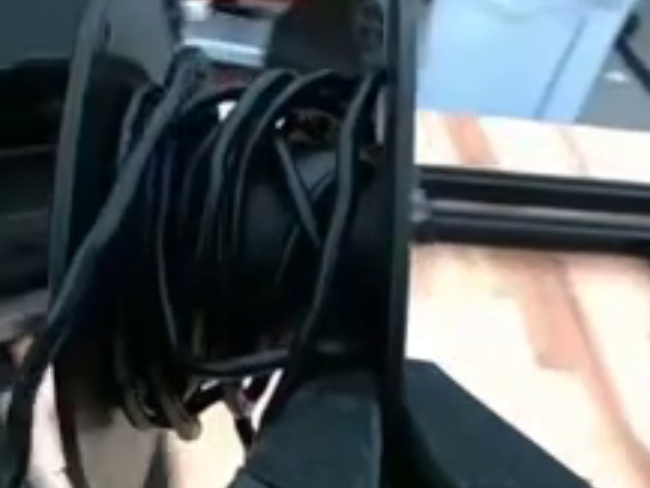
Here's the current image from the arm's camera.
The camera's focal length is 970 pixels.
est. distance the point at (426, 252) to the disc seen at (226, 241) (inches):
23
further back: the point at (465, 456) or the disc seen at (226, 241):
disc seen at (226, 241)
the point at (292, 423) depth estimate (inches):
3
